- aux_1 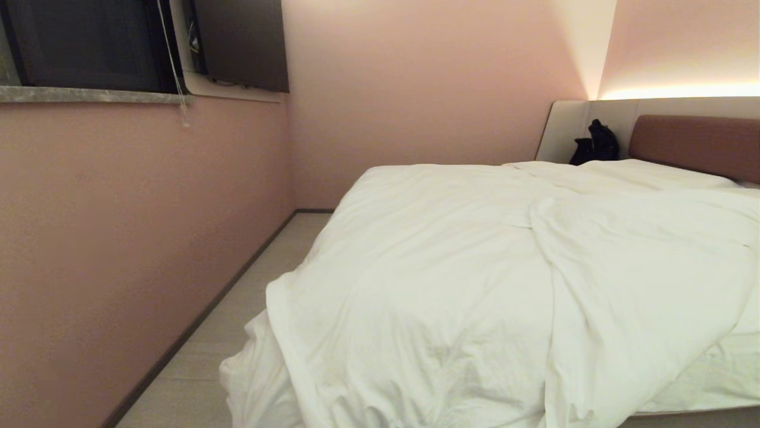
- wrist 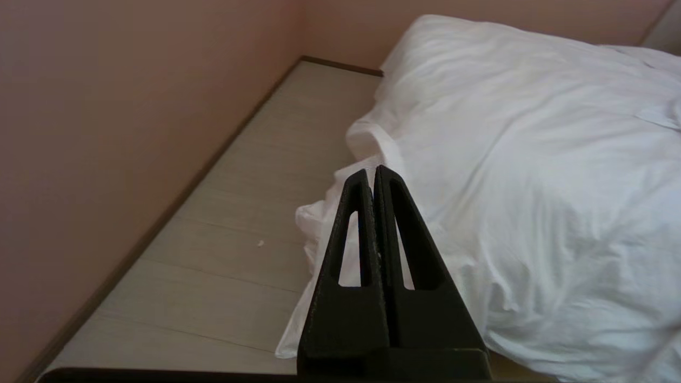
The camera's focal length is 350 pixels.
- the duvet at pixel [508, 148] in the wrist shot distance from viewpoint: 67.3 cm.
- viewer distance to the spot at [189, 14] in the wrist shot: 109.3 cm.
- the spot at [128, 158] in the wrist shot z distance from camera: 94.5 cm.
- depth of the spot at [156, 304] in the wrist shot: 96.8 cm.
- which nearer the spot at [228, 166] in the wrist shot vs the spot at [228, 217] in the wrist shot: The spot at [228, 217] in the wrist shot.
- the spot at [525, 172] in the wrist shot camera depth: 64.5 cm.
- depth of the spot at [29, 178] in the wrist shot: 67.1 cm.
